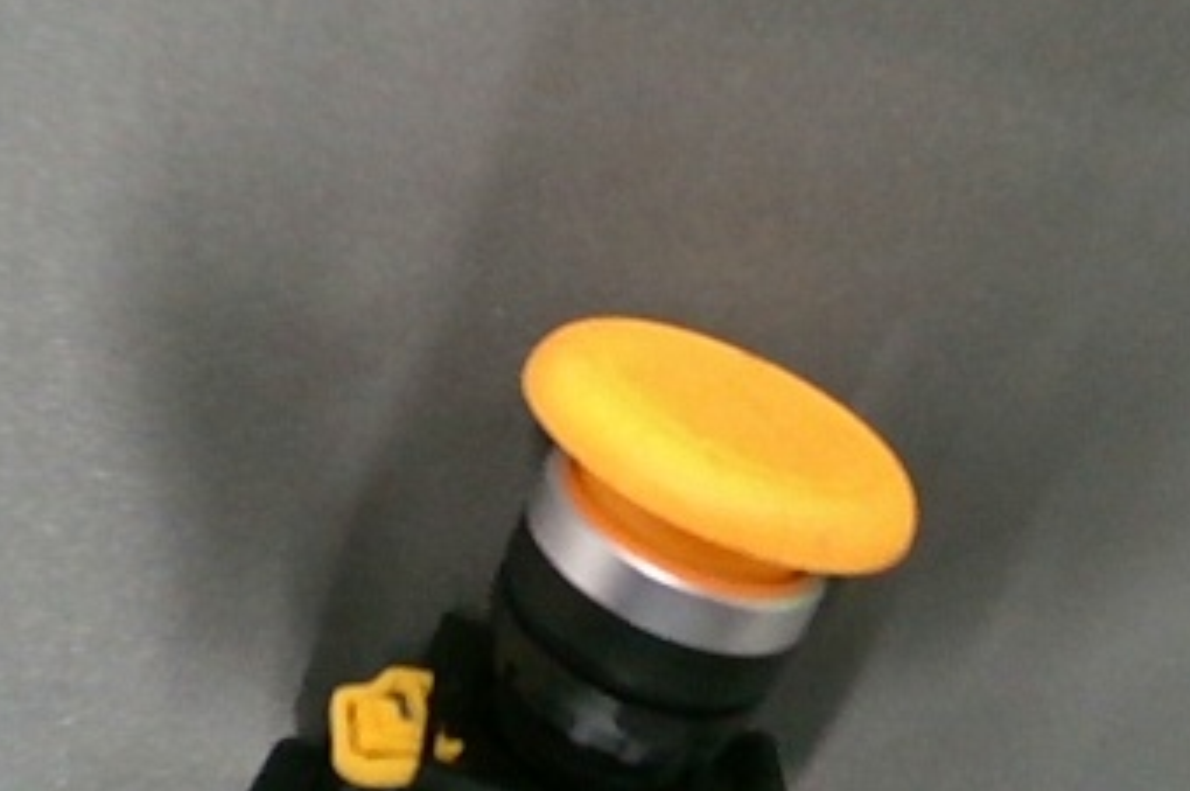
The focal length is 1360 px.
Actual length of the orange-capped push-button at (719, 460), please. [centimeters] Leave out the unit. Answer: 3.9
